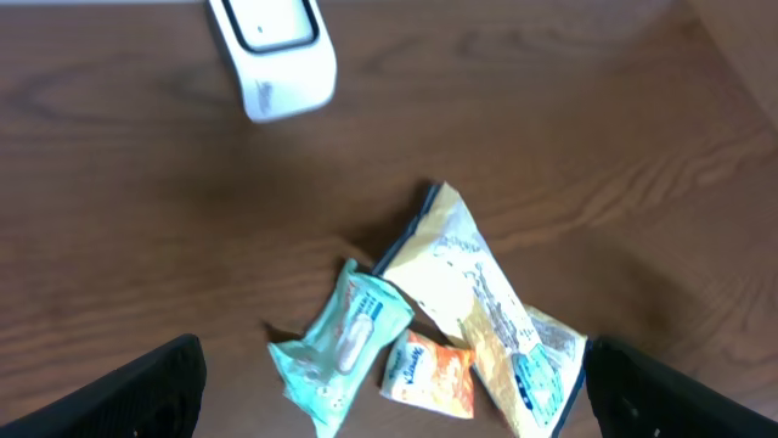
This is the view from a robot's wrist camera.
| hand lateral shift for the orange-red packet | 1.1 in right |
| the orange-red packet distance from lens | 11.5 in |
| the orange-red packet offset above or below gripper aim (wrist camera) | 6.5 in down |
